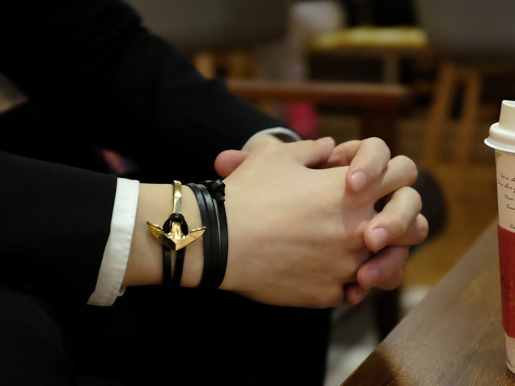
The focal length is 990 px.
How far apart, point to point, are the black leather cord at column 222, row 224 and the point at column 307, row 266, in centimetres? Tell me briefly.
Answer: ~6.2 cm
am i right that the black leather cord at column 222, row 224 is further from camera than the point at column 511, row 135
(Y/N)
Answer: Y.
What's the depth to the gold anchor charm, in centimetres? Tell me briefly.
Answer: Its depth is about 57.3 cm.
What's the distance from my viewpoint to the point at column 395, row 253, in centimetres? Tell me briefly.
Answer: Looks like 62.6 cm.
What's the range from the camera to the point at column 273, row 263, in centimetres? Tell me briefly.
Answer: Its depth is about 59.5 cm.
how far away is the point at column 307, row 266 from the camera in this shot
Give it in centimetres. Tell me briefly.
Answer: About 60.6 cm from the camera.
